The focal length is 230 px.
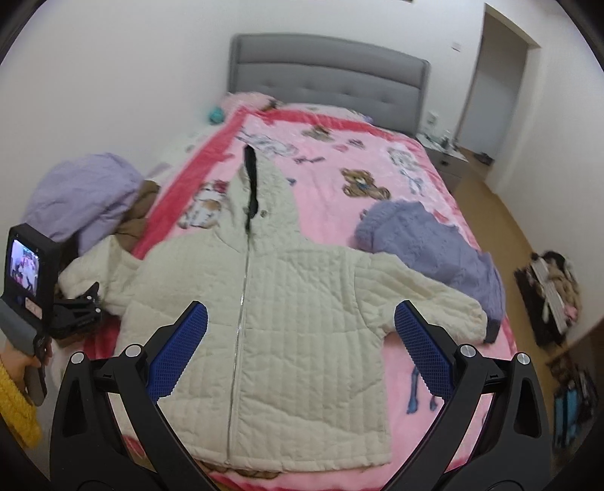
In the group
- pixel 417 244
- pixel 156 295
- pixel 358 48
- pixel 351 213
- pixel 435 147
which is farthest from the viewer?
pixel 435 147

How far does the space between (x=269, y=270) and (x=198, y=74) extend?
134.2cm

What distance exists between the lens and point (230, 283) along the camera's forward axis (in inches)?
18.81

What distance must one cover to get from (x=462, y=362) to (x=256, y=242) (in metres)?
0.53

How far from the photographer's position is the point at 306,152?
3.402ft

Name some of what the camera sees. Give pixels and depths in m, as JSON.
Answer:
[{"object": "headboard", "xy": [325, 76], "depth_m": 1.416}, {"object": "pink blanket", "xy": [332, 196], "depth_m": 0.799}, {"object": "fleece garment", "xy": [434, 246], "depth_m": 0.587}, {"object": "bed", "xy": [402, 187], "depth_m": 0.908}, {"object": "nightstand", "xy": [446, 159], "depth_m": 1.520}, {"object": "quilted jacket", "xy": [302, 314], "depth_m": 0.446}]

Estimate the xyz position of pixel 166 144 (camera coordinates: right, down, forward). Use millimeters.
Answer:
(-717, -497, 1010)

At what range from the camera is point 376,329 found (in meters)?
0.41

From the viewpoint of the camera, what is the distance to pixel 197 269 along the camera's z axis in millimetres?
467

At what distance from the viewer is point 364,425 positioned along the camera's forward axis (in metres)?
0.30

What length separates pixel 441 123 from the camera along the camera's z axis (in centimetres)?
163.9

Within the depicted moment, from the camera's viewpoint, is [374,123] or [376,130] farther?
[374,123]

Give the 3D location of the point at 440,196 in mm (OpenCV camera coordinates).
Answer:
(645, -192, 927)

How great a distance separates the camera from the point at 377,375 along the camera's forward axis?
1.167 feet

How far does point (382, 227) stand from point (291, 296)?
12.88 inches

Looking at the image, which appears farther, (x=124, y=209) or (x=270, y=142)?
(x=270, y=142)

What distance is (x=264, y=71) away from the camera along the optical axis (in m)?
1.43

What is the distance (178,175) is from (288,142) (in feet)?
1.86
